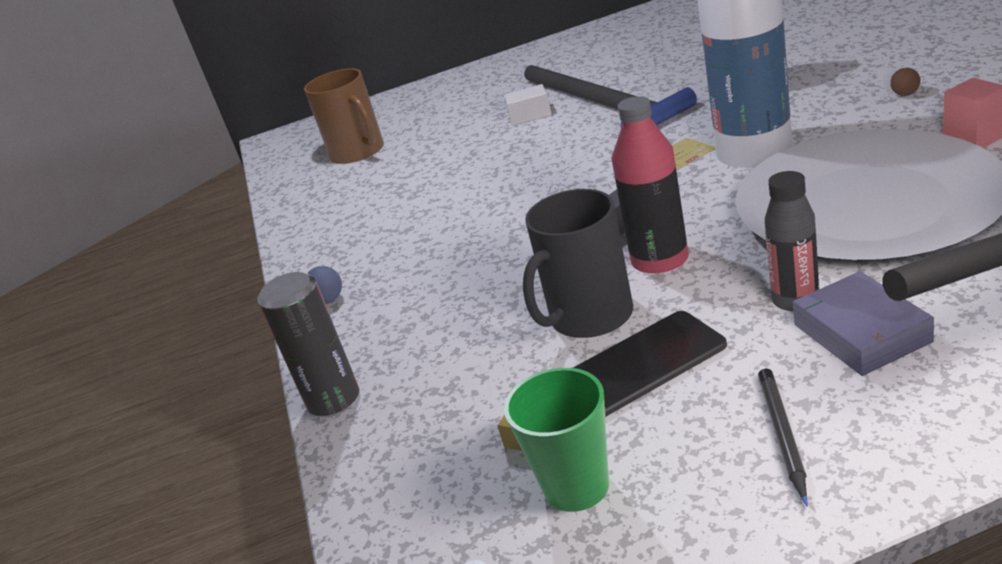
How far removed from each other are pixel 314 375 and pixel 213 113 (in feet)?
10.493

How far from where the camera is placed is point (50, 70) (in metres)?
3.302

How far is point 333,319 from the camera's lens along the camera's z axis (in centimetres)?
101.1

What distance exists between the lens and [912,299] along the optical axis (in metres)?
0.814

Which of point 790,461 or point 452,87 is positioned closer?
point 790,461

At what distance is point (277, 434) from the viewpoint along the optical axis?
2314mm

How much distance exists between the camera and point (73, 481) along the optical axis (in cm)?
234.9

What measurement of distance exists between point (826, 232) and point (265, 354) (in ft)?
6.524

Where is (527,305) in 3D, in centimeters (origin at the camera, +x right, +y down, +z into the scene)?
(2.4, 2.1, 83.6)

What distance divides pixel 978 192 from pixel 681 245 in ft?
0.950

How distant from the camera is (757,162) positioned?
3.506 feet

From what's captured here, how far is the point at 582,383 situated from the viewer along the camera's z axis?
698 millimetres

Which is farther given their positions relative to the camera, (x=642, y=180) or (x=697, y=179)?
(x=697, y=179)

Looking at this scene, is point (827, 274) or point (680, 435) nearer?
point (680, 435)

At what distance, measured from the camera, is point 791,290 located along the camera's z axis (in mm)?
826

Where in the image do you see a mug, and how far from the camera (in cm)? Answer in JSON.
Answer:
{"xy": [578, 264], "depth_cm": 83.2}

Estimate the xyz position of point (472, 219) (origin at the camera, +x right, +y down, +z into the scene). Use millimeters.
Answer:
(-35, -75, 1126)

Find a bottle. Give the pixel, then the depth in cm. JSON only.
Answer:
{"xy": [791, 240], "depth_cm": 79.8}

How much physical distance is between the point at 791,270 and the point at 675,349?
12.2 centimetres
